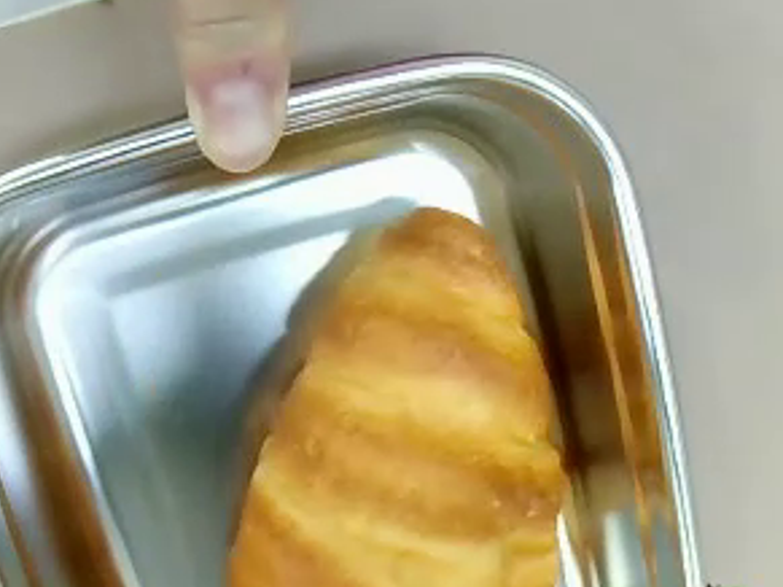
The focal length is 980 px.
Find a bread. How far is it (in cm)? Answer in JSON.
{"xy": [394, 523], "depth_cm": 17.7}
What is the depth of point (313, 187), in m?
0.20
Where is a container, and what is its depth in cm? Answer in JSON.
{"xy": [14, 413], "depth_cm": 18.9}
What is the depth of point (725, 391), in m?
0.23
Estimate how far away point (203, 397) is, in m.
0.21
